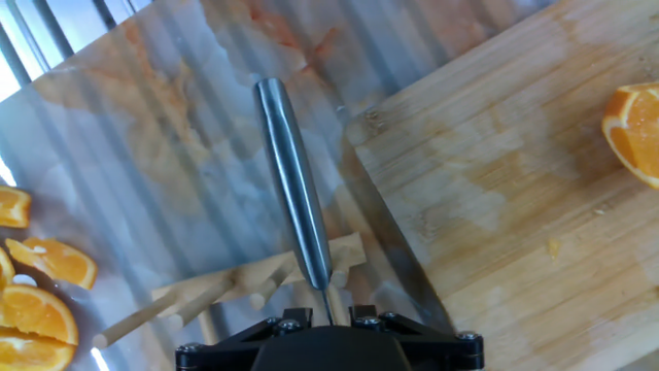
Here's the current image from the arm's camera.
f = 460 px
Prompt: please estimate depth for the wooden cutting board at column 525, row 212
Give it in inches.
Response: Approx. 12.3in

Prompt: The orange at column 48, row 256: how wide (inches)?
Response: Approx. 0.9in

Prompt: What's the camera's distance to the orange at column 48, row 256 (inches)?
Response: Approx. 12.9in

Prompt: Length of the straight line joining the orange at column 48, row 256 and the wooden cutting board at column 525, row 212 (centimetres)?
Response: Approx. 33.1cm

